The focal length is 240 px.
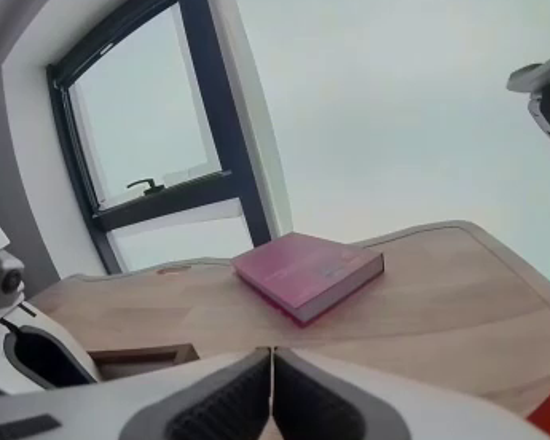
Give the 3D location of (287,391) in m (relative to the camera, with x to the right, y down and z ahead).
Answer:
(0.005, 0.070, 0.085)

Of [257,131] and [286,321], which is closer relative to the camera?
[286,321]

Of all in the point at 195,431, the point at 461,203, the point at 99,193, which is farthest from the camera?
the point at 99,193

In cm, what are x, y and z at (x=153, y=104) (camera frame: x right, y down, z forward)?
(-50.4, -48.9, 89.5)

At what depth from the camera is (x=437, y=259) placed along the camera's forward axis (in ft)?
1.063

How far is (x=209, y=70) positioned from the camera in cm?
71.9

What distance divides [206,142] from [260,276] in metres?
0.705

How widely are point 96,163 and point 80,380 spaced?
50.64 inches

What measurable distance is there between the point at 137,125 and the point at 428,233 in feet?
3.707

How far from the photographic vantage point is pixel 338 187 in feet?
2.751

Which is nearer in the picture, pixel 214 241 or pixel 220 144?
pixel 220 144

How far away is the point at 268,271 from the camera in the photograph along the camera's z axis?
37.2cm

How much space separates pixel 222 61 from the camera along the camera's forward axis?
2.294ft

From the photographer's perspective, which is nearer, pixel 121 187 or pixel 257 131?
pixel 257 131

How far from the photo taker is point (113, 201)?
1.103 metres

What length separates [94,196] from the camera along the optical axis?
1.075 meters

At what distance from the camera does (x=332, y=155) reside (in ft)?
2.654

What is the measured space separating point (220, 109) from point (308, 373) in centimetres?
82.0

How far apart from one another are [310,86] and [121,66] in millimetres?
831

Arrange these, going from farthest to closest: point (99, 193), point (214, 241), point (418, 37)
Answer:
point (99, 193) > point (214, 241) > point (418, 37)

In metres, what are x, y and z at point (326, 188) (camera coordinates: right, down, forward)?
(0.183, -0.112, 0.850)

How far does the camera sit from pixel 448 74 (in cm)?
63.2

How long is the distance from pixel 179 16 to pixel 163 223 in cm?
87.0
